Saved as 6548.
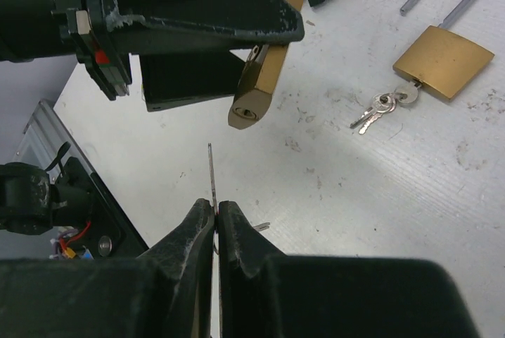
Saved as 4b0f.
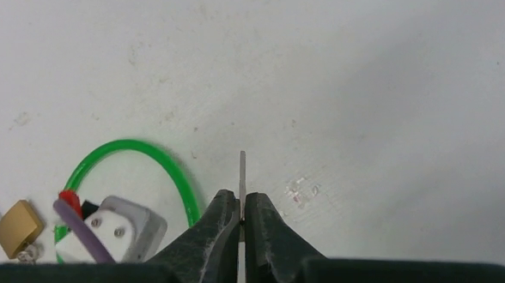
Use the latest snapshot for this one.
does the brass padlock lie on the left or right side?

left

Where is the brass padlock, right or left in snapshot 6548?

right

